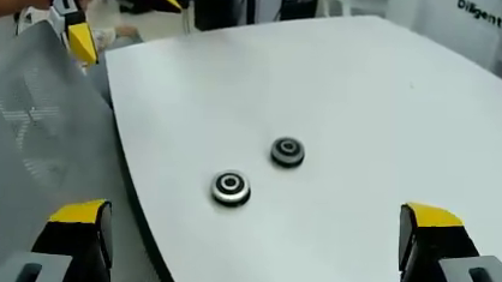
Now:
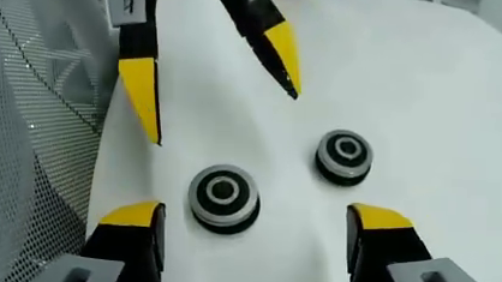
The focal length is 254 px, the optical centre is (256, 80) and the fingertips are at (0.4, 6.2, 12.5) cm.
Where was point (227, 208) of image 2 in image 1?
[233, 191]
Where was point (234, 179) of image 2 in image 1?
[235, 176]
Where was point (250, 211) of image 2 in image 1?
[248, 190]
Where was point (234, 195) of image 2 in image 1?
[236, 184]
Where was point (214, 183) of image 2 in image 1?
[225, 178]
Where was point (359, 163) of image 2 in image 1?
[297, 153]
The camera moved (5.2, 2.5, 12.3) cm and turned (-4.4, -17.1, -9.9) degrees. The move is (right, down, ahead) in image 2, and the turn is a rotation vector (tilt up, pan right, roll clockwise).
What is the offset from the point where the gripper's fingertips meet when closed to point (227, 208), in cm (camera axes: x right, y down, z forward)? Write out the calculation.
Same point in image 1: (233, 191)
Lens distortion: large, but it mostly cancels out here
Corrected for the turn = (233, 191) rotated by (4.4, 17.1, 9.9) degrees = (292, 170)
Shift in x = 292 - 227 = 65 px
Pixels from centre = 292 - 256 = 36 px
Depth = (focal length * move right - pixels from centre * move ahead) / shift = (254 * 5.2 - 36 * 12.3) / 65 = (1320.8 - 442.8) / 65 = 878 / 65 = 13.5 cm
Right of the camera ≈ -1.7 cm
Down from the camera ≈ 7.5 cm
Offset = (right, down, depth) - fingertips = (-1.7, 7.5, 13.5) - (0.4, 6.2, 12.5) = (-2.1, 1.3, 1.0) cm
Between the fingers? maybe
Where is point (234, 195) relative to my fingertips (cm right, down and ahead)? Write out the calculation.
Same point in image 1: (236, 184)
Lens distortion: small
Corrected for the turn = (236, 184) rotated by (4.4, 17.1, 9.9) degrees = (296, 165)
Shift in x = 296 - 234 = 62 px
Pixels from centre = 296 - 256 = 40 px
Depth = (focal length * move right - pixels from centre * move ahead) / shift = (254 * 5.2 - 40 * 12.3) / 62 = (1320.8 - 492) / 62 = 828.8 / 62 = 13.4 cm
Right of the camera ≈ -1.2 cm
Down from the camera ≈ 6.5 cm
Offset = (right, down, depth) - fingertips = (-1.2, 6.5, 13.4) - (0.4, 6.2, 12.5) = (-1.6, 0.3, 0.9) cm
Between the fingers? maybe
